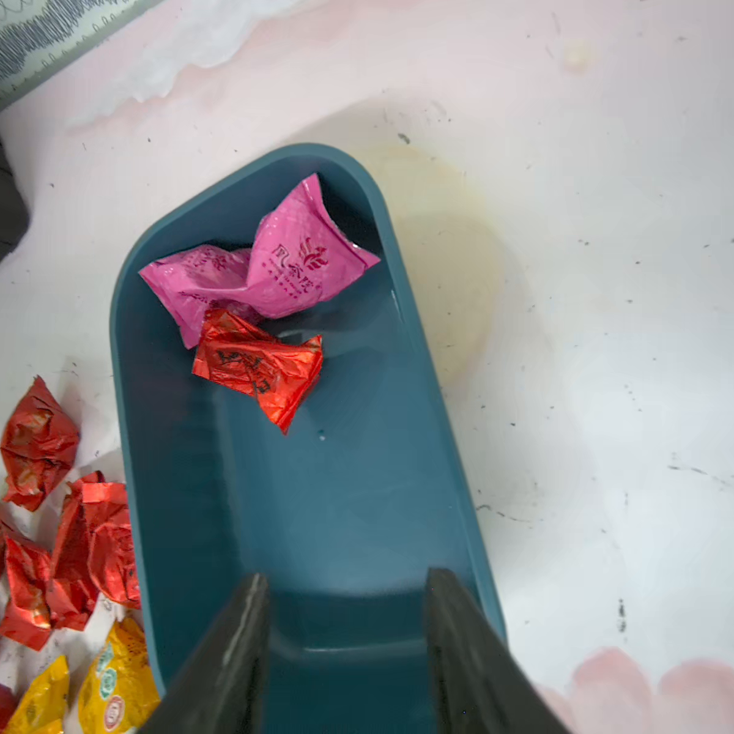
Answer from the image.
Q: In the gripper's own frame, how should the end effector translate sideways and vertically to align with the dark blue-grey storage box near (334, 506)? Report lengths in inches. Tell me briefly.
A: Shift 0.2 inches to the left and 3.5 inches down.
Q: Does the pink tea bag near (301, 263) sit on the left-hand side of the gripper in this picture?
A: Yes.
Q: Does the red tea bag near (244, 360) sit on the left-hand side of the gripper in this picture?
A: Yes.
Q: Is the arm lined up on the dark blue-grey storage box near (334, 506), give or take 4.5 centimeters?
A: No.
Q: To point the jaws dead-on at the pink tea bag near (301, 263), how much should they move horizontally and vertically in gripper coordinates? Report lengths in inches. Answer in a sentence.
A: Move the gripper 0.9 inches to the left and 1.4 inches up.
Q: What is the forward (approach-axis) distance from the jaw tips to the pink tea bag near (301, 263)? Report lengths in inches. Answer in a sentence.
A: The forward distance from the fingertips along the gripper's pointing direction to the pink tea bag near (301, 263) is 5.9 inches.
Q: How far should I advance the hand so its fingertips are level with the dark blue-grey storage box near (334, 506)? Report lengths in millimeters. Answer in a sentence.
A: Along where the gripper points, the separation between its tips and the dark blue-grey storage box near (334, 506) is 117 millimeters.
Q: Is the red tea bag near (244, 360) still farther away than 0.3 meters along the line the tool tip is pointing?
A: No.
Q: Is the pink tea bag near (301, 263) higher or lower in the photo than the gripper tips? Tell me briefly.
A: In the photo, the pink tea bag near (301, 263) appears higher than the gripper tips.
